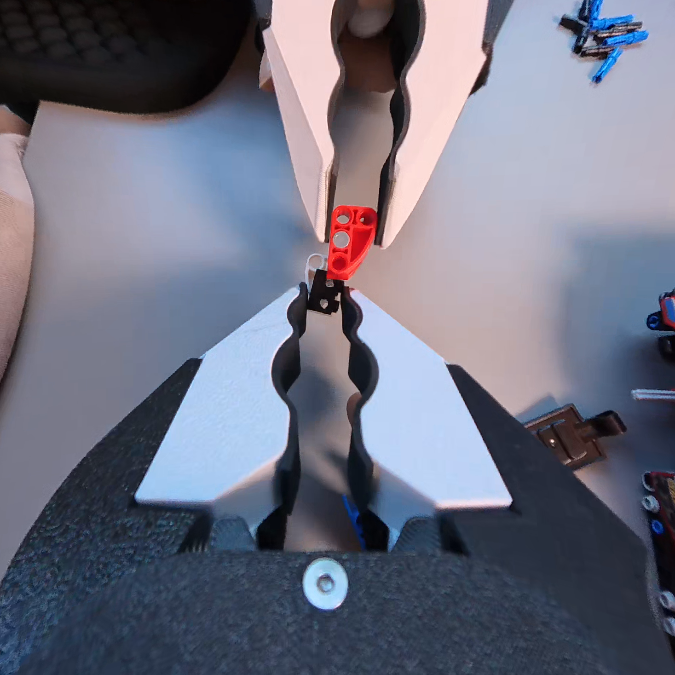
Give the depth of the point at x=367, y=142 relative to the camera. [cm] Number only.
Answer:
20.3
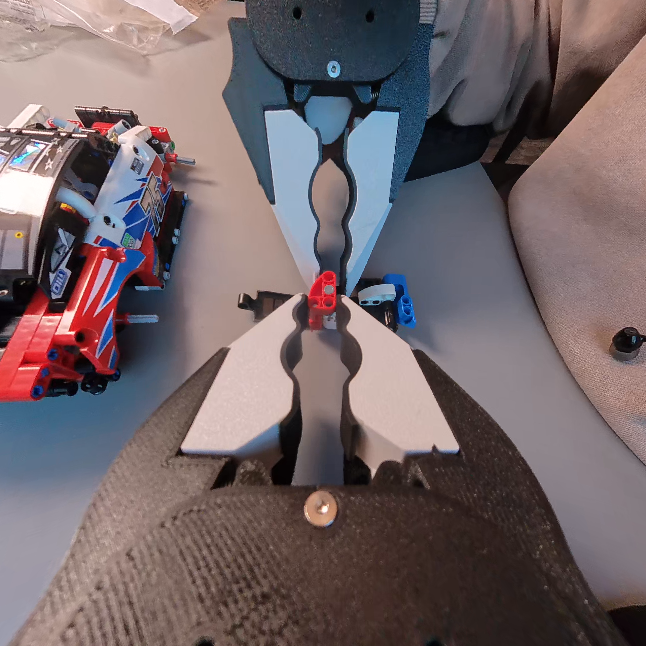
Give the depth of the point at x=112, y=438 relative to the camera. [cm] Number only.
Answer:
14.4
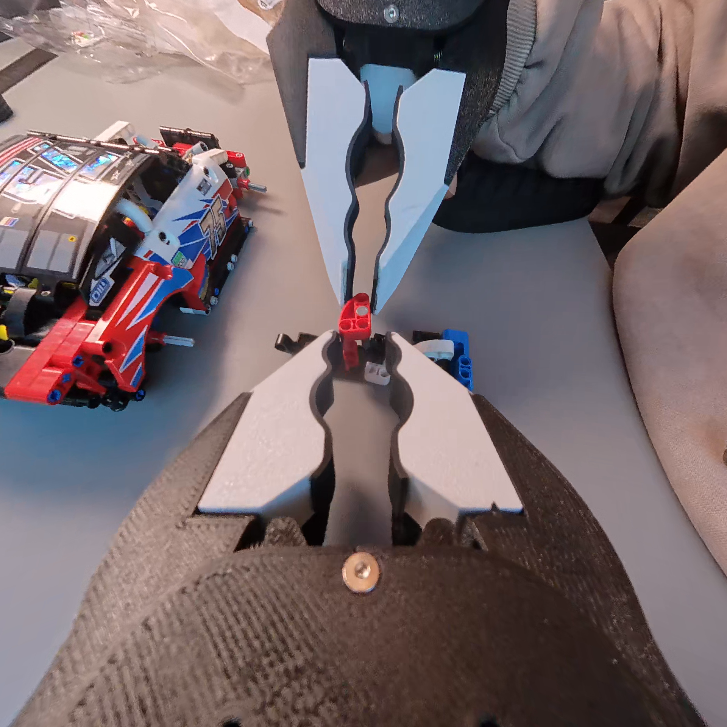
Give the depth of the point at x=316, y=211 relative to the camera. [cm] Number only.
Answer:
13.9
